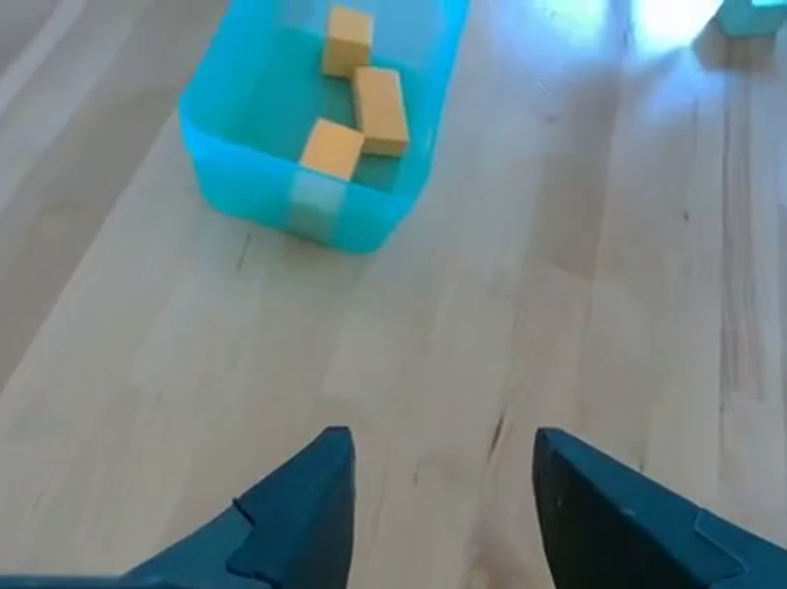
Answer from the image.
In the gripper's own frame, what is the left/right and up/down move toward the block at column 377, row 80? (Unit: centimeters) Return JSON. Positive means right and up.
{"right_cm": -1.7, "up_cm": 8.5}

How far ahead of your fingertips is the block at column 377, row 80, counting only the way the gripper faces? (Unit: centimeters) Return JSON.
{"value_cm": 35.5}

